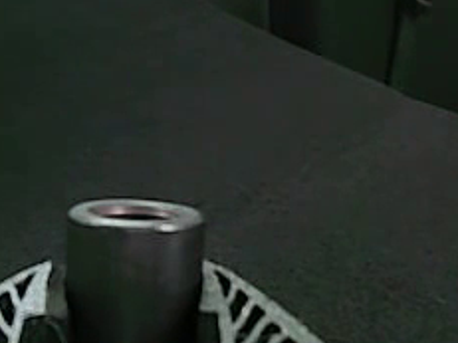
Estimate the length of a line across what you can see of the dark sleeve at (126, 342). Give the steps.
Real size ≈ 1.8 cm
Edge pixels: (70, 342), (195, 342)
Apparent size = 195 − 70 = 125 px
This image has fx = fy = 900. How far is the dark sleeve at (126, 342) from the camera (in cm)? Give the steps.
Distance from the camera = focal length × real size / apparent size = 900 × 1.8 / 125 = 13.0 cm
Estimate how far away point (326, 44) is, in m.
0.78
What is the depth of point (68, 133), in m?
0.42
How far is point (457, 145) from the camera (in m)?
0.46
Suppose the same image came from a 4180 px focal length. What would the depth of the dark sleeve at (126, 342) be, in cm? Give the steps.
Distance from the camera = focal length × real size / apparent size = 4180 × 1.8 / 125 = 60.2 cm
